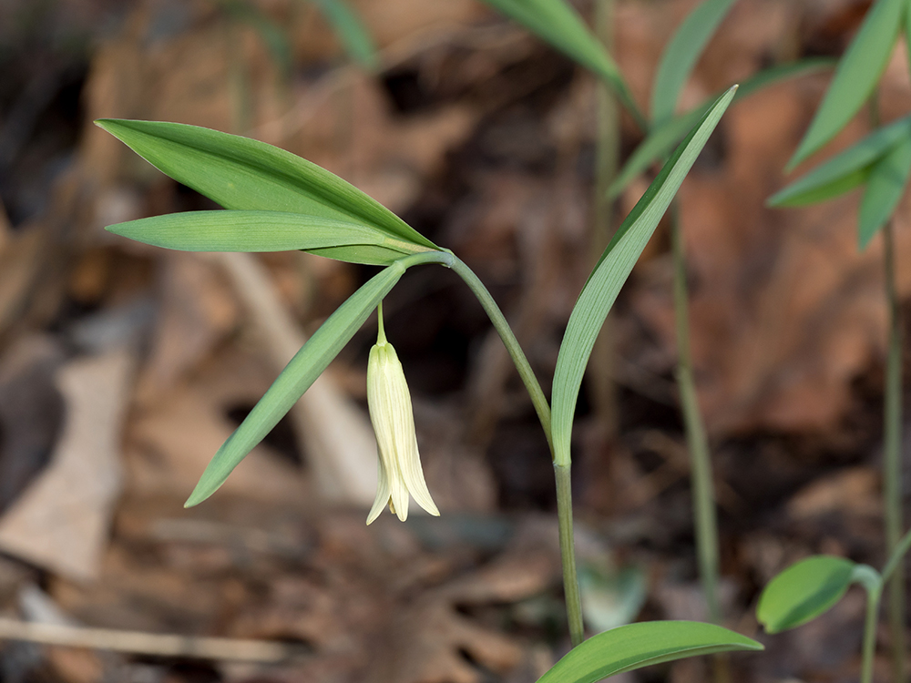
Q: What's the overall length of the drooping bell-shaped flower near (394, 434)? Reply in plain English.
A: Roughly 26 mm.
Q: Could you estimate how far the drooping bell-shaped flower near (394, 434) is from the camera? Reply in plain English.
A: Depth: 142 mm.
